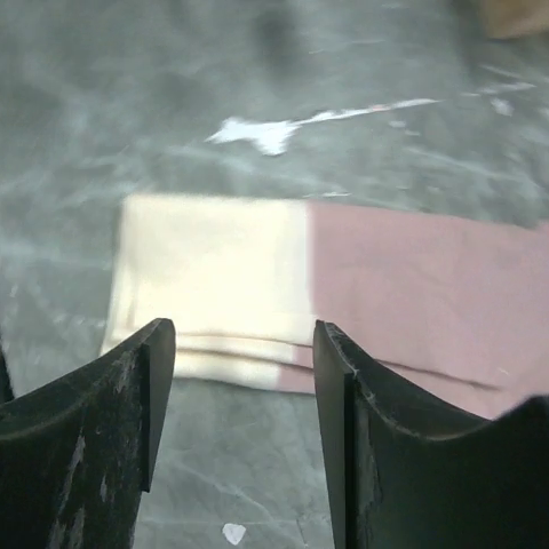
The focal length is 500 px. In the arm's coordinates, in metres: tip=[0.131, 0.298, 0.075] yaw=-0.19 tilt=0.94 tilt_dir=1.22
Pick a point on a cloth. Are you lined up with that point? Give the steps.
Cloth: at (504, 311)
Going straight down, the gripper lands at: (218, 324)
Gap right in the picture ≈ 0.142 m
Gap up in the picture ≈ 0.004 m
Picture right, in the arm's axes = (cos(yaw), sin(yaw)) = (cos(-0.19), sin(-0.19)) = (0.982, -0.189)
Picture up, in the arm's axes = (-sin(yaw), cos(yaw)) = (0.189, 0.982)
Move = gap right · picture right + gap up · picture up = 0.142 · (0.982, -0.189) + 0.004 · (0.189, 0.982) = (0.140, -0.023) m
Target = tip + move = (0.131, 0.298) + (0.140, -0.023) = (0.271, 0.275) m
Length of the move = √(0.140² + (-0.023)²) = 0.142 m
Lined up (within 0.02 m)? 0.142 ≥ 0.02, so no
